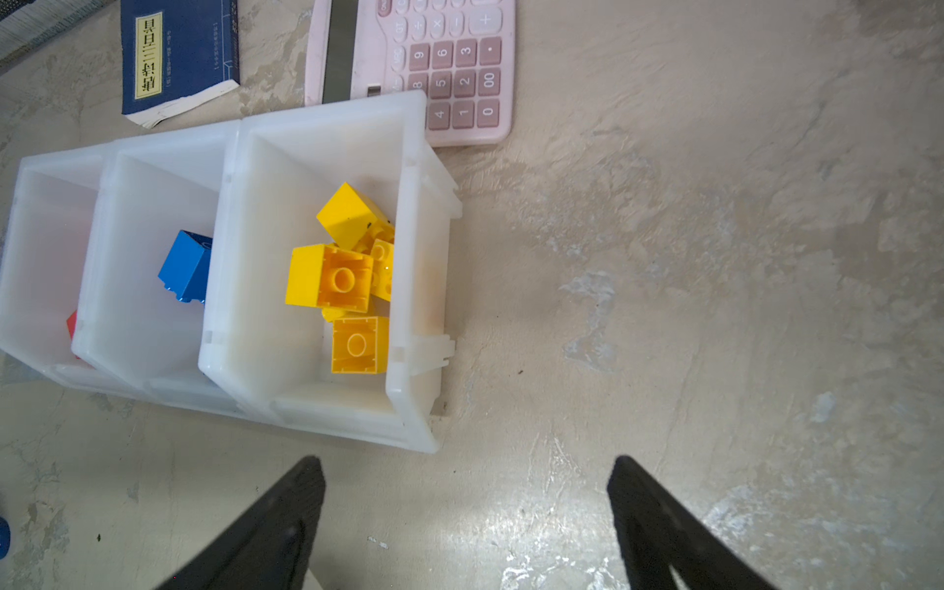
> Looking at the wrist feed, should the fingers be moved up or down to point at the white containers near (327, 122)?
up
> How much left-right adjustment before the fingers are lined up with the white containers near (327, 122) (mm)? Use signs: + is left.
+74
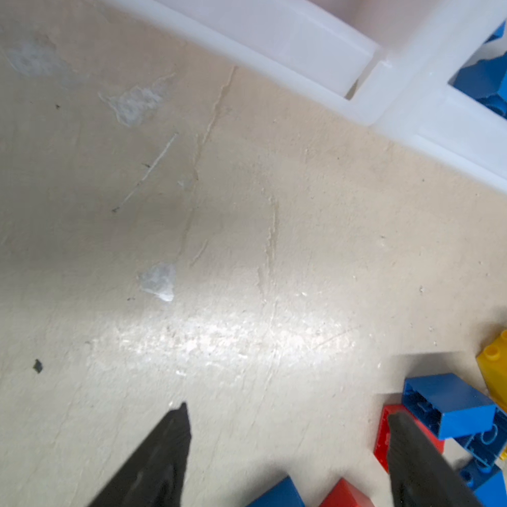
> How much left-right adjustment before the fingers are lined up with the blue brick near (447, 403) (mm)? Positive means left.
-91
